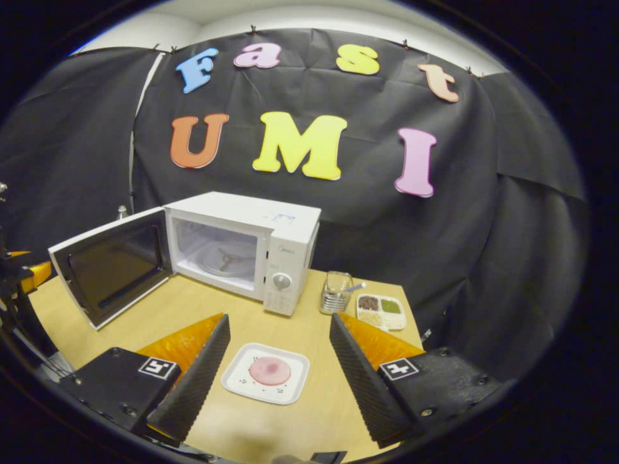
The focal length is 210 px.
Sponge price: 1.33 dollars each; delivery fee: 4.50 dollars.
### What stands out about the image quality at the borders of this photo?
The borders are dark and curved, as with a fisheye lens.

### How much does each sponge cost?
1.33 dollars

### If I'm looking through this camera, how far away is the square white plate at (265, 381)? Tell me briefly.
Looks like 0.277 meters.

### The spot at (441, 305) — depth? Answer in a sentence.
The spot at (441, 305) sits about 0.864 meters away.

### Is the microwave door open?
Yes, the microwave door is open.

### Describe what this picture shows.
A two-fingered gripper reaches over a wooden table holding an open white microwave, a white dish with a round pink item on it, a glass container and a divided tray, with colourful letters on a black curtain behind.

